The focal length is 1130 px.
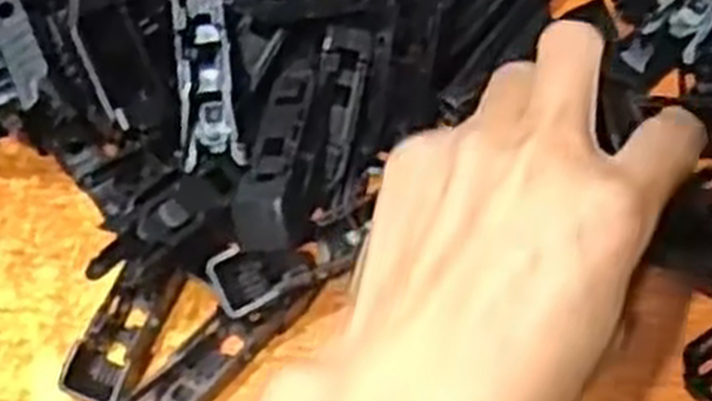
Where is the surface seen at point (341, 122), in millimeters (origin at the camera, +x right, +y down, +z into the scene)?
(-4, -24, 354)

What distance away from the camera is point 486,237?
0.271 metres

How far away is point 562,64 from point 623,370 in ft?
0.331

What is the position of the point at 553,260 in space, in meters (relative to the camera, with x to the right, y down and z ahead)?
(0.046, 0.014, 0.266)

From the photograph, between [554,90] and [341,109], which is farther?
[341,109]

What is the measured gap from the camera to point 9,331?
0.354 meters

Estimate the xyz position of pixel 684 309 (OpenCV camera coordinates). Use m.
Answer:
(0.099, 0.033, 0.346)

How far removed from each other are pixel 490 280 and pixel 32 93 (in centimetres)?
15.4

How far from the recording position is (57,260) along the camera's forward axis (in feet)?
1.195

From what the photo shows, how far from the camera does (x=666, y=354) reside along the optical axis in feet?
1.118

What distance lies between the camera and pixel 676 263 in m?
0.350

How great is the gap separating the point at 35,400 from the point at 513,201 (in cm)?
16.4

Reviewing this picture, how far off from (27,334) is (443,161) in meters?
0.152

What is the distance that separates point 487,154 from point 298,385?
0.072 m

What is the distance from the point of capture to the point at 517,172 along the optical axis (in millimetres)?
271

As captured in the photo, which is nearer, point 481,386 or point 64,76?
point 481,386

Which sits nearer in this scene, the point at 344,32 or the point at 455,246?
the point at 455,246

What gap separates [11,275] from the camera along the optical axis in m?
0.364

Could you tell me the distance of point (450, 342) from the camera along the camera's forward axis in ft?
0.873

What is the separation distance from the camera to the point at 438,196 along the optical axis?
0.922 ft
